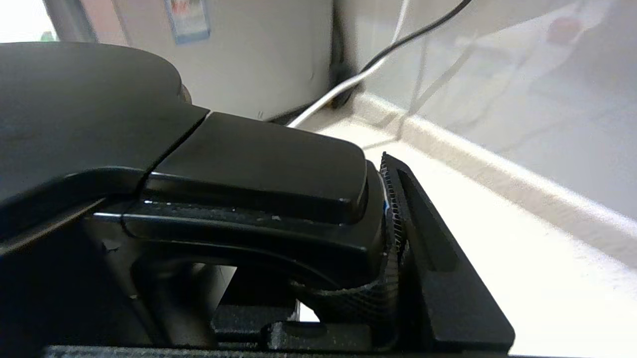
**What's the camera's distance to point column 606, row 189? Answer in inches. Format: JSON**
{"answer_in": 14.1}

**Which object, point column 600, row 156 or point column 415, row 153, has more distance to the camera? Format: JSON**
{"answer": "point column 415, row 153"}

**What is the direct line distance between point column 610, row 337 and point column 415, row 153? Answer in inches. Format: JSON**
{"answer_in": 12.6}

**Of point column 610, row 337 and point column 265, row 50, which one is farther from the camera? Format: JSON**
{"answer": "point column 265, row 50"}

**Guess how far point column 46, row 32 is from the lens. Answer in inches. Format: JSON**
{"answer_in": 14.4}

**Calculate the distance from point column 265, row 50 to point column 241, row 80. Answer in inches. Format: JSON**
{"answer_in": 2.2}

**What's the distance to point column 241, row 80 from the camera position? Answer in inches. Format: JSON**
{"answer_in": 18.0}

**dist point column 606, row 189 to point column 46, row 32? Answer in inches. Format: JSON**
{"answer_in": 26.0}

